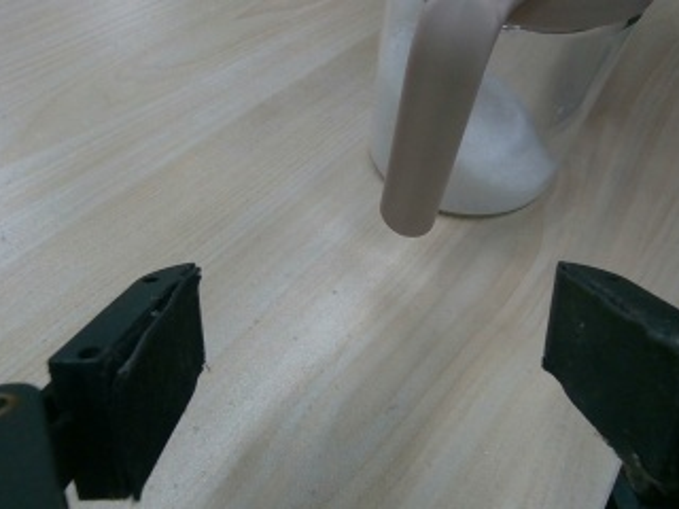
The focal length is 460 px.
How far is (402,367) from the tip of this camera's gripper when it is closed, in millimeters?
42

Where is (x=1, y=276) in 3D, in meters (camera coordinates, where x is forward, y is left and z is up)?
(0.157, 0.116, -0.008)

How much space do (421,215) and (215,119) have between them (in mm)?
122

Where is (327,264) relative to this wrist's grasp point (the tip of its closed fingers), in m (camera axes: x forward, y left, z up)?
(0.054, 0.014, 0.004)

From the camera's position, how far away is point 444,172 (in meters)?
0.13

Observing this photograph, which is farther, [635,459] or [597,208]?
[597,208]

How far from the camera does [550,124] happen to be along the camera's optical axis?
0.15m

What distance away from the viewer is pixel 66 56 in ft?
0.78

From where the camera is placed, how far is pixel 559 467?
0.418ft

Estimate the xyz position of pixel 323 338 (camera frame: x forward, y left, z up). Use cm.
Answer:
(14.9, 0.5, -2.7)

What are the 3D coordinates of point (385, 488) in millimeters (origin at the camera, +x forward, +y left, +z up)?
(121, -12, -62)

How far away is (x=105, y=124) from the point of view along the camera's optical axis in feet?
0.68

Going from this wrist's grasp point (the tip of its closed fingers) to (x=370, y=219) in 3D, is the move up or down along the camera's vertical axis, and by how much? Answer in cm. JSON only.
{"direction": "up", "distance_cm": 2.1}

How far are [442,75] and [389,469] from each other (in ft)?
0.34

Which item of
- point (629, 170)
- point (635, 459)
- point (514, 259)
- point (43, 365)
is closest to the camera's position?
point (635, 459)

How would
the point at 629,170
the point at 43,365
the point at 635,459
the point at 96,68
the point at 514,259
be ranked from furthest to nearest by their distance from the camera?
the point at 96,68
the point at 629,170
the point at 514,259
the point at 43,365
the point at 635,459

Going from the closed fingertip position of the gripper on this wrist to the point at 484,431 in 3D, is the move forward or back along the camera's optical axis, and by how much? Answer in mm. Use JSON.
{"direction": "forward", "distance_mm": 19}

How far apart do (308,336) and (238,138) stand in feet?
0.34

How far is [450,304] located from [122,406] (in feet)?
0.38

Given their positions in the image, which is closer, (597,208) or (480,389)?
(480,389)

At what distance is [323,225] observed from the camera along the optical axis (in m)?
0.18

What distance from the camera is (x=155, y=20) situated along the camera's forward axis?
264 millimetres

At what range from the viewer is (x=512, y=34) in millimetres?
124

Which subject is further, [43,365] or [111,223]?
[111,223]

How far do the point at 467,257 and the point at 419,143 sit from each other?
0.07 m

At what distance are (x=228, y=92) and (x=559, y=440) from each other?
201 millimetres

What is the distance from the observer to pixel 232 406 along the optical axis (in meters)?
0.13
